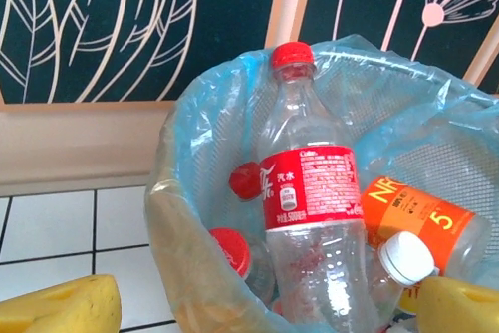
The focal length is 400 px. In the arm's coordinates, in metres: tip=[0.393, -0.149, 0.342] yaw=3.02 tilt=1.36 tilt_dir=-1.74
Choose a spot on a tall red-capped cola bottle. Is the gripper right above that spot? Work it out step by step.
Tall red-capped cola bottle: pixel (307, 209)
Spot straight below the gripper: below the picture
Gap right in the picture ≈ 0.039 m
Gap up in the picture ≈ 0.108 m
Picture right, in the arm's axes = (cos(yaw), sin(yaw)) = (cos(3.02), sin(3.02)) = (-0.993, 0.121)
Picture up, in the arm's axes = (-sin(yaw), cos(yaw)) = (-0.121, -0.993)
Move = gap right × picture right + gap up × picture up = 0.039 × (-0.993, 0.121) + 0.108 × (-0.121, -0.993) = (-0.052, -0.103) m
New position = tip + move = (0.393, -0.149) + (-0.052, -0.103) = (0.341, -0.252) m
Length of the move = √((-0.052)² + (-0.103)²) = 0.115 m
Lined up (within 0.02 m)? 0.115 ≥ 0.02, so no
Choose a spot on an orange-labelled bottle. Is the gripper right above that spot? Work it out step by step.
Orange-labelled bottle: pixel (414, 219)
Spot straight below the gripper: below the picture
Gap right in the picture ≈ 0.128 m
Gap up in the picture ≈ 0.138 m
Picture right, in the arm's axes = (cos(yaw), sin(yaw)) = (cos(3.02), sin(3.02)) = (-0.993, 0.121)
Picture up, in the arm's axes = (-sin(yaw), cos(yaw)) = (-0.121, -0.993)
Move = gap right × picture right + gap up × picture up = 0.128 × (-0.993, 0.121) + 0.138 × (-0.121, -0.993) = (-0.144, -0.122) m
New position = tip + move = (0.393, -0.149) + (-0.144, -0.122) = (0.249, -0.271) m
Length of the move = √((-0.144)² + (-0.122)²) = 0.189 m
Lined up (within 0.02 m)? 0.189 ≥ 0.02, so no
